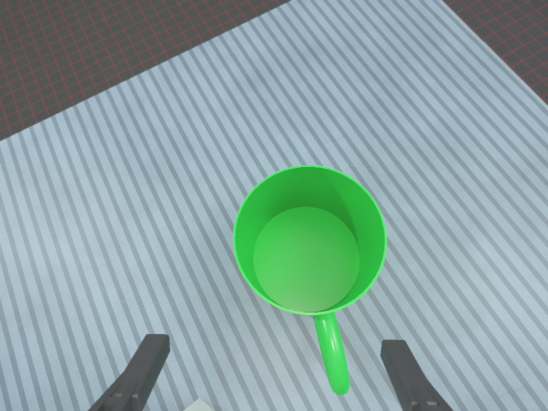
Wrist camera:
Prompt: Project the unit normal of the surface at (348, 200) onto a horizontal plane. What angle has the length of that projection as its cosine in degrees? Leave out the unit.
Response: 1

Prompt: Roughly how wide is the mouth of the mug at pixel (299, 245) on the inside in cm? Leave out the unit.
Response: 8

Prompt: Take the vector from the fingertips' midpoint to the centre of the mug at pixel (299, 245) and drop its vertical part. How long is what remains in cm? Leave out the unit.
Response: 5

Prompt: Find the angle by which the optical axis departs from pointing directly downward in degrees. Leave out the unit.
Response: 19

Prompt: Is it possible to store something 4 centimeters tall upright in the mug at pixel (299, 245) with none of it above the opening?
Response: Yes.

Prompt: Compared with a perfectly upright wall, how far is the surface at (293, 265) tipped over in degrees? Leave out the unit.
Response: 90

